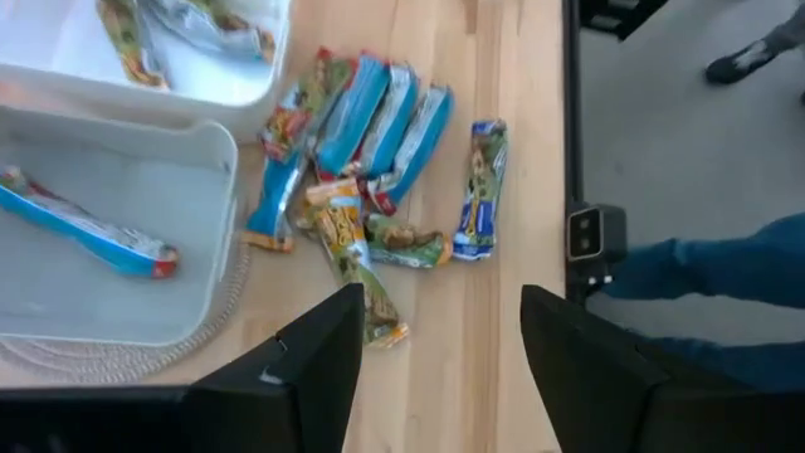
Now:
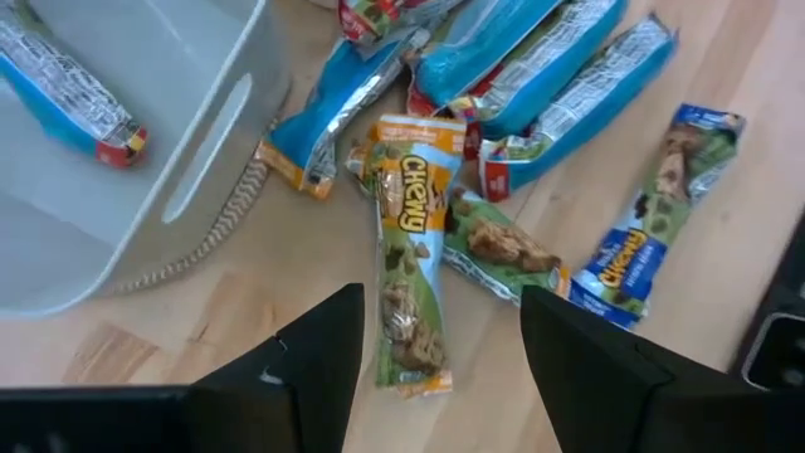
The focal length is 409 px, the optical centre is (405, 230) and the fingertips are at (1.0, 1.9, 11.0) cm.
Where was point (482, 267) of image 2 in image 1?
[398, 253]
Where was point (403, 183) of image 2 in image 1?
[332, 221]
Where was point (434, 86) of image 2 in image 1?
[330, 164]
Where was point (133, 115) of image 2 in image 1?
[164, 242]
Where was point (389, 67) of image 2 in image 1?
[300, 163]
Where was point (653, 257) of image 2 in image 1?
[485, 210]
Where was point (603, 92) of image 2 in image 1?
[422, 134]
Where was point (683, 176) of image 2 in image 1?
[484, 162]
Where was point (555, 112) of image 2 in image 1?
[401, 154]
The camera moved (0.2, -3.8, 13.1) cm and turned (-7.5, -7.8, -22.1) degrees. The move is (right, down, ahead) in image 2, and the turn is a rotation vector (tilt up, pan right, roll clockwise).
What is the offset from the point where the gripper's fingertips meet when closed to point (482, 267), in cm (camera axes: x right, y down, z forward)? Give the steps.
Match in image 1: (398, 253)
Lens distortion: small
Without the rotation = (398, 253) rotated by (7.5, 7.8, 22.1) degrees = (455, 207)
Parallax in y = 207 - 267 = -60 px
Pixels from centre = 207 - 230 = -23 px
Depth = (focal length * move down - pixels from centre * move ahead) / parallax = (409 * (-3.8) - (-23) * 13.1) / (-60) = (-1554.2 - (-301.3)) / (-60) = -1252.9 / (-60) = 20.9 cm
Right of the camera = (x - centre x) * depth / focal length = (482 - 405) * 20.9 / 409 = 3.9 cm
Down from the camera = (y - centre y) * depth / focal length = (267 - 230) * 20.9 / 409 = 1.9 cm
From the fingertips = (right, down, depth) - fingertips = (3.9, 1.9, 20.9) - (1.0, 1.9, 11.0) = (2.9, 0.0, 9.9) cm
Between the fingers? no
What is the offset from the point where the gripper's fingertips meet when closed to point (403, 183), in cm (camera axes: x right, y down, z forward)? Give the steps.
Match in image 1: (332, 221)
Lens distortion: small
Without the rotation = (332, 221) rotated by (7.5, 7.8, 22.1) degrees = (405, 152)
Parallax in y = 152 - 183 = -31 px
Pixels from centre = 152 - 230 = -78 px
Depth = (focal length * move down - pixels from centre * move ahead) / parallax = (409 * (-3.8) - (-78) * 13.1) / (-31) = (-1554.2 - (-1021.8)) / (-31) = -532.4 / (-31) = 17.2 cm
Right of the camera = (x - centre x) * depth / focal length = (403 - 405) * 17.2 / 409 = -0.1 cm
Down from the camera = (y - centre y) * depth / focal length = (183 - 230) * 17.2 / 409 = -2.0 cm
From the fingertips = (right, down, depth) - fingertips = (-0.1, -2.0, 17.2) - (1.0, 1.9, 11.0) = (-1.1, -3.9, 6.2) cm
Between the fingers? no
